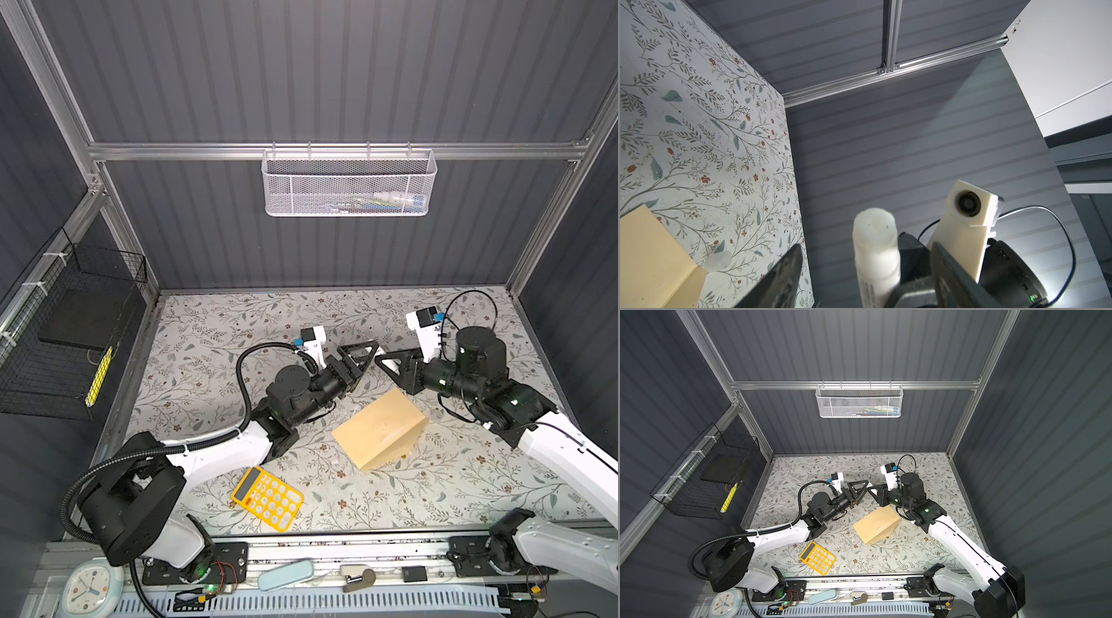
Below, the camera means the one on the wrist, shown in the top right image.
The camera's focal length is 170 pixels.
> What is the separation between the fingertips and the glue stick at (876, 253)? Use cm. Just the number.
1.6
